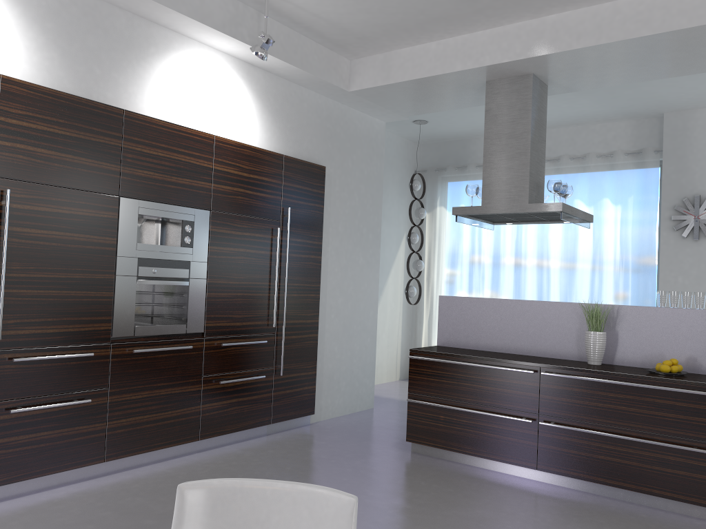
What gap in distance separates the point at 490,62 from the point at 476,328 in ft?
7.24

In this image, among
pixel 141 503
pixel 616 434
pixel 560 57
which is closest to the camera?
pixel 141 503

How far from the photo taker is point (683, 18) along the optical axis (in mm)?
4150

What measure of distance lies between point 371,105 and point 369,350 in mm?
2614

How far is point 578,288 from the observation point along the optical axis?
25.1 ft

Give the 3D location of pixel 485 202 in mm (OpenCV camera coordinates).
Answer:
(1152, -542, 5306)

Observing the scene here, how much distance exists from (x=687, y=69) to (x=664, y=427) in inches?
112

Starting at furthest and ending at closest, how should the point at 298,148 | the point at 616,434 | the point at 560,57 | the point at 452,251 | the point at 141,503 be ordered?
the point at 452,251 > the point at 298,148 > the point at 560,57 > the point at 616,434 > the point at 141,503

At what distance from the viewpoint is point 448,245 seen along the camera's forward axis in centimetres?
869

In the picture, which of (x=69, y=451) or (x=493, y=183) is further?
(x=493, y=183)

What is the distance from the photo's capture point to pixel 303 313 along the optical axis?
5.72 meters

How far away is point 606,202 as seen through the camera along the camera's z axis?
750cm

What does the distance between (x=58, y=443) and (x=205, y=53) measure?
9.95 ft

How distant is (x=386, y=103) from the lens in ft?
20.2

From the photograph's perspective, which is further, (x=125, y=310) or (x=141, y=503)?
(x=125, y=310)

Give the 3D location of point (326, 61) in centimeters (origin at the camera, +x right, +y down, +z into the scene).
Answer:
(-24, -184, 555)

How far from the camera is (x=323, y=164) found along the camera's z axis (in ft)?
19.7

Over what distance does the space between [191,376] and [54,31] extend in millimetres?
2552

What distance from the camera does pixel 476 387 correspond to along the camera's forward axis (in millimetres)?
4695

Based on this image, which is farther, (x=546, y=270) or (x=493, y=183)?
(x=546, y=270)

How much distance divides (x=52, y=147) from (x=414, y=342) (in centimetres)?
621

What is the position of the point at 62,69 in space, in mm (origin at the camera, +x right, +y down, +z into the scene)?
(-1848, -1239, 3888)

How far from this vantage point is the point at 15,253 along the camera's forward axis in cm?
362
